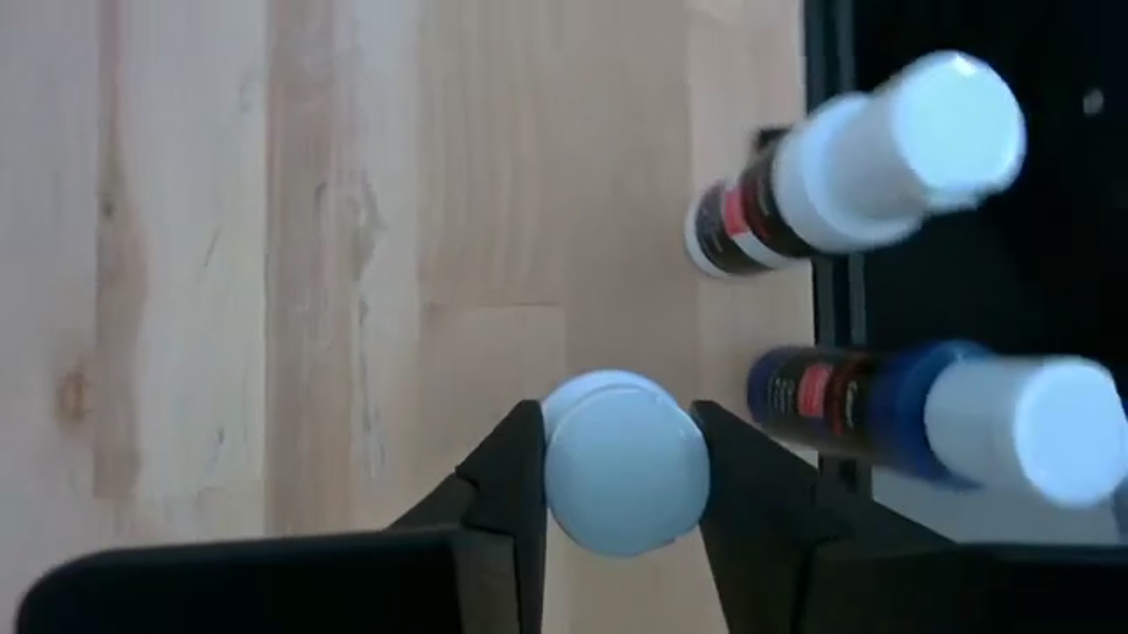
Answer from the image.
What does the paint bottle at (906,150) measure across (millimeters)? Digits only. 33
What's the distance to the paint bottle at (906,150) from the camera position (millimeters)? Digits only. 102
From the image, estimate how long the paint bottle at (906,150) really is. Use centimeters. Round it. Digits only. 10
